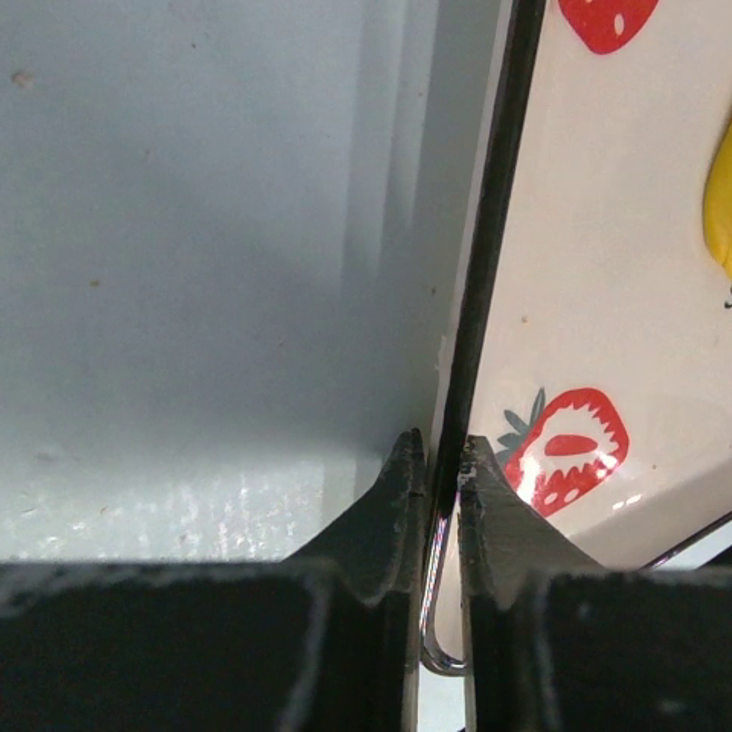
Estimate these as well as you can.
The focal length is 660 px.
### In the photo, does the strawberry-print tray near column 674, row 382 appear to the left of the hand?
no

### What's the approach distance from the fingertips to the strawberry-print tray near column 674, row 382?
4.8 cm

